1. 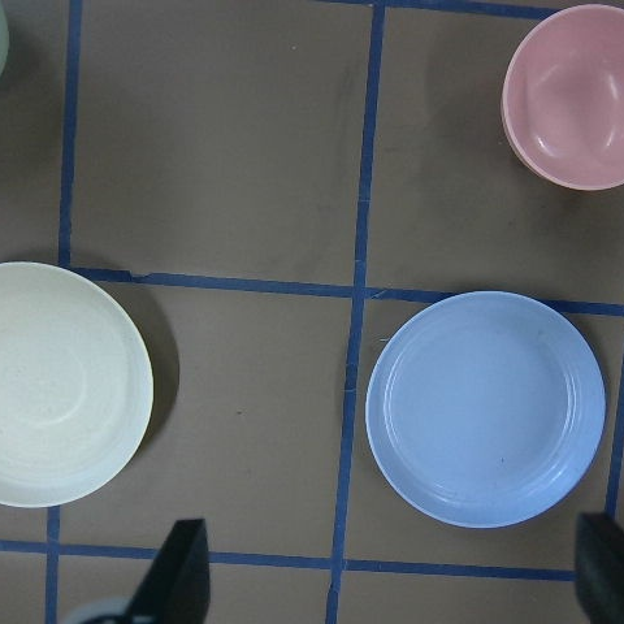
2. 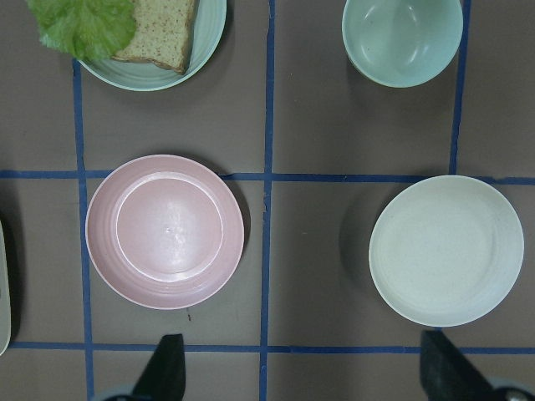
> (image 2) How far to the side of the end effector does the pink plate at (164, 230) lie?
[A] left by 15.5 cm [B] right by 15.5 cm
A
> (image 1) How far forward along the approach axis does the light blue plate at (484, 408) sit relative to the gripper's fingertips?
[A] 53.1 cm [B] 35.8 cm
B
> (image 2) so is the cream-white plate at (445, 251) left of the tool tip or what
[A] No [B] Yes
A
